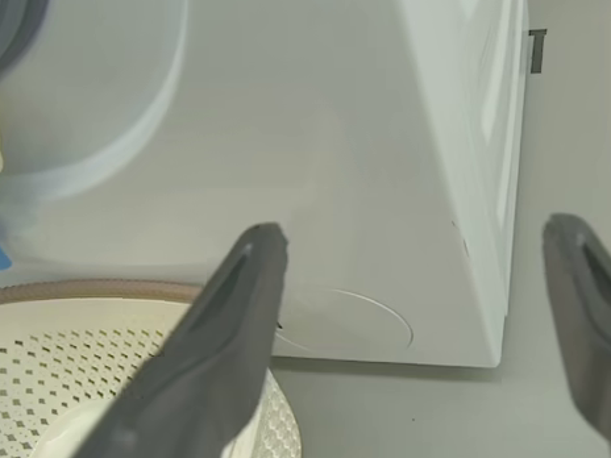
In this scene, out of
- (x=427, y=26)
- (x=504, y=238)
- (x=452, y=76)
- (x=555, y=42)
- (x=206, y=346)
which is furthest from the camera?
(x=555, y=42)

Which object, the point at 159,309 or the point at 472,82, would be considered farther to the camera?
the point at 159,309

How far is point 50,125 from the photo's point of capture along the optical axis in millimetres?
394

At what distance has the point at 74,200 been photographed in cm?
41.6

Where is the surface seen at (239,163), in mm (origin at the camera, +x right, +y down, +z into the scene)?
(-33, -34, 345)

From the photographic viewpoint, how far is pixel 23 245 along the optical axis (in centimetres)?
48.5

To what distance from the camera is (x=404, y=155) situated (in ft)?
1.003

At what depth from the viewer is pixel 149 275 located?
479 millimetres

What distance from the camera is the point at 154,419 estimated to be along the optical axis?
0.075m

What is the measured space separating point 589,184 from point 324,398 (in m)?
0.300

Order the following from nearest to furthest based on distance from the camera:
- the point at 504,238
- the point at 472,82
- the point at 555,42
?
the point at 472,82 → the point at 504,238 → the point at 555,42

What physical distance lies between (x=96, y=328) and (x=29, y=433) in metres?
0.128

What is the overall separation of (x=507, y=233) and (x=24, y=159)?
34.1cm

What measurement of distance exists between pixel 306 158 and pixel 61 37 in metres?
0.135

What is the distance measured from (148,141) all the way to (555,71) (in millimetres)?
489

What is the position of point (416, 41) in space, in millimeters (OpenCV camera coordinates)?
(45, -75, 251)

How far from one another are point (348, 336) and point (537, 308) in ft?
0.520

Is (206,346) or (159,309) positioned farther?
(159,309)

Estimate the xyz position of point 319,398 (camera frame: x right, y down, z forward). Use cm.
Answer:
(1.4, 13.3, 53.7)

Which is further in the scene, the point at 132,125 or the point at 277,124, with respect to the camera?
the point at 132,125

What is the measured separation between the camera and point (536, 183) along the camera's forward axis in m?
0.587

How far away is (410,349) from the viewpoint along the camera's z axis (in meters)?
0.477

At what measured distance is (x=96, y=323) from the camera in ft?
1.719
